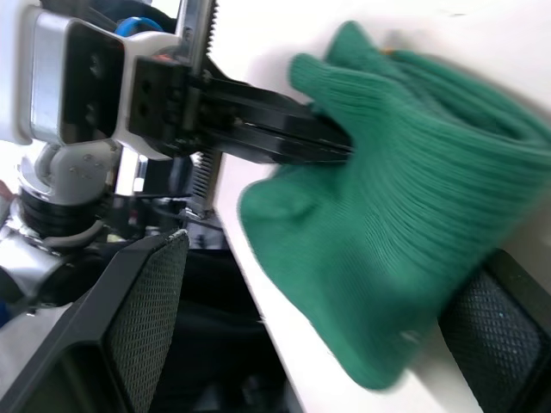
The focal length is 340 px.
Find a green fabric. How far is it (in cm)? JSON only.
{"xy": [368, 241], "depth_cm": 9.1}
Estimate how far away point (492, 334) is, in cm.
6.6
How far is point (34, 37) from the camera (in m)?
0.105
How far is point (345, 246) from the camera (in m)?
0.104
